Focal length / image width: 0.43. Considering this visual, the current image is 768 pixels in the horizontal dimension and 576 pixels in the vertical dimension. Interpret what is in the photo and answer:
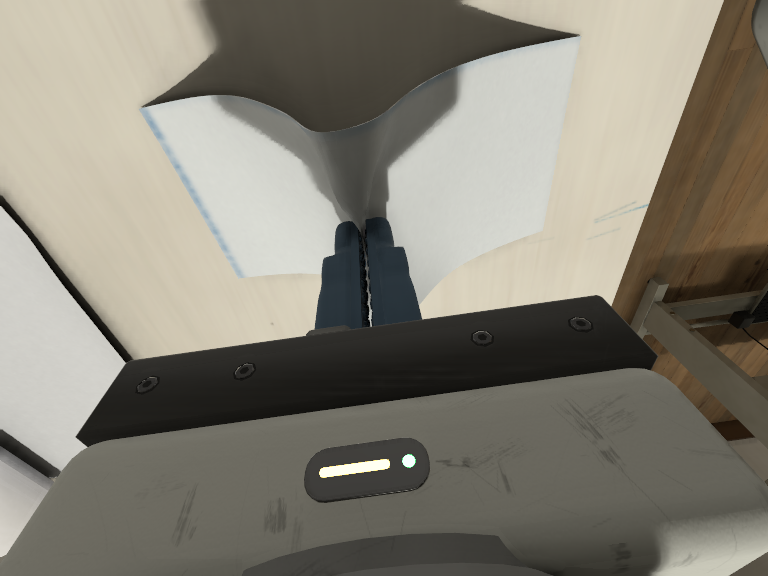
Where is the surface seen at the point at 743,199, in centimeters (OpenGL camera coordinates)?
(134.5, 33.1, -128.6)

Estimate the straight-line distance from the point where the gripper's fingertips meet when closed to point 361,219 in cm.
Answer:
2.4

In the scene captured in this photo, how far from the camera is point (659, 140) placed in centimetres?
23.9

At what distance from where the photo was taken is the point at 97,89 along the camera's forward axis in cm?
19.6

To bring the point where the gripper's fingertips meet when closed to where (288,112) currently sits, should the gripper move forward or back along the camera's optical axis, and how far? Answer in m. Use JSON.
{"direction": "forward", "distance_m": 0.048}

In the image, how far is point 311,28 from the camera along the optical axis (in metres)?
0.19

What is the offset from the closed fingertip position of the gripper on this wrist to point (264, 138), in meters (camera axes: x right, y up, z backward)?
(-0.050, 0.051, -0.009)

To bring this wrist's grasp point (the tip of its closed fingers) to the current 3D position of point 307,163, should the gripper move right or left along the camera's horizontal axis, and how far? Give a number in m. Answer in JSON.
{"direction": "left", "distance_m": 0.026}

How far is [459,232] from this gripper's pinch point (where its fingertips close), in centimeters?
8.8

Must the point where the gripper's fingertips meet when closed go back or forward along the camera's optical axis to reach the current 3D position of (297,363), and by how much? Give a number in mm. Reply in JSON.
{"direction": "back", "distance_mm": 89}

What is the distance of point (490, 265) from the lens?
0.29m

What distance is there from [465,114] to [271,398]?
168mm

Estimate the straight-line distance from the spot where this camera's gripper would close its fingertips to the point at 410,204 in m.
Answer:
0.04

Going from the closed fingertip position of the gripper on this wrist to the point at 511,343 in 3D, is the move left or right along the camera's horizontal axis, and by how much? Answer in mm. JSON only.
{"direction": "right", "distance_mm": 35}

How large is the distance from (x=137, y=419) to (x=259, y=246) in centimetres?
20.1

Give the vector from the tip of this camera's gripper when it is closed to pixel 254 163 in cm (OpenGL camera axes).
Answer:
(-6.5, 4.8, -3.5)

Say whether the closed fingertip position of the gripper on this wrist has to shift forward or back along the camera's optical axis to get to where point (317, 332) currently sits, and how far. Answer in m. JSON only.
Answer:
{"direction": "back", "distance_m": 0.069}

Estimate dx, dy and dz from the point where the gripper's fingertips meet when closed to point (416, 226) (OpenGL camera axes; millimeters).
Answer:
(27, 11, -30)

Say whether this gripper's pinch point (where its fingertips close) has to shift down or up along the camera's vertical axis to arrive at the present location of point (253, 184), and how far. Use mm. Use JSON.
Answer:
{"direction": "up", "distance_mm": 41}

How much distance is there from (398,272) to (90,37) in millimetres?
214
